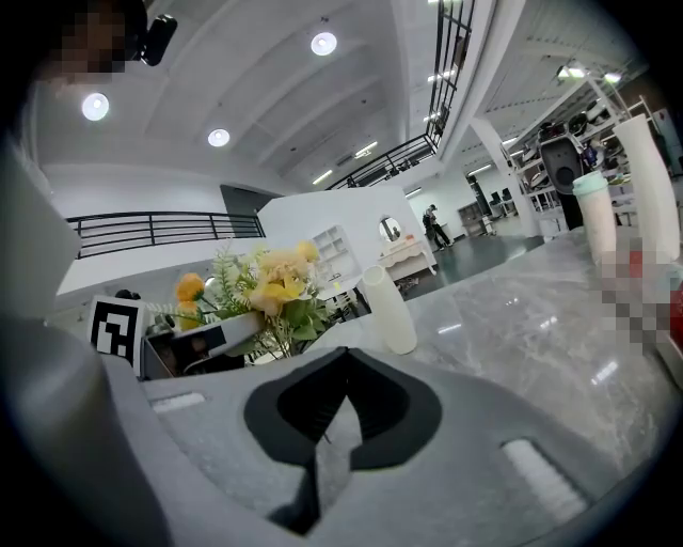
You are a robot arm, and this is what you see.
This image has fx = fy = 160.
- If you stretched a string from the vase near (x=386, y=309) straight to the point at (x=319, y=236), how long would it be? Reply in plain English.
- About 3.92m, straight-line.
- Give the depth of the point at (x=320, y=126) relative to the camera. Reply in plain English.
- 5.12m from the camera.
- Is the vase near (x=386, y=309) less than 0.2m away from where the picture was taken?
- no
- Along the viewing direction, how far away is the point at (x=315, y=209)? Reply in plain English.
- The depth is 4.01m.
